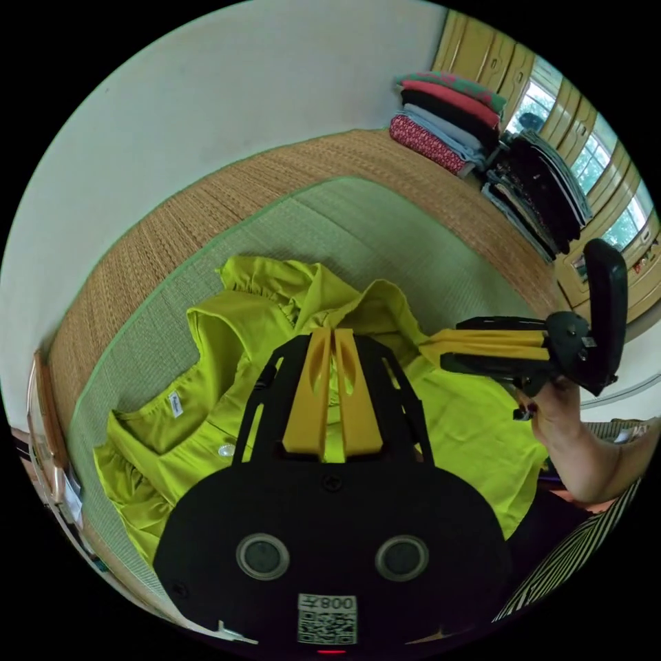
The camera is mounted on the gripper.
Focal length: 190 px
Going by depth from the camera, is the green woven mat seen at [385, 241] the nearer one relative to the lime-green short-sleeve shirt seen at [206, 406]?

No

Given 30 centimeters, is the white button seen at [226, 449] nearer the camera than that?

Yes

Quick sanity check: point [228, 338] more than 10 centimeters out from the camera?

Yes

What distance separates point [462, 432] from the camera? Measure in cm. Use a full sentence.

In this image, the depth of point [462, 432] is roughly 24.9 centimeters.

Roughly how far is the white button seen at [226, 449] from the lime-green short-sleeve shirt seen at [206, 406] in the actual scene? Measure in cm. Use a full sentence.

As the crow flies, the white button seen at [226, 449] to the lime-green short-sleeve shirt seen at [206, 406] is 6.8 centimeters.

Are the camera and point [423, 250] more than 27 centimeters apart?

Yes

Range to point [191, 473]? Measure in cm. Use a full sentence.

The image puts point [191, 473] at a depth of 19.2 centimeters.

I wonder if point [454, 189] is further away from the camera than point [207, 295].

Yes

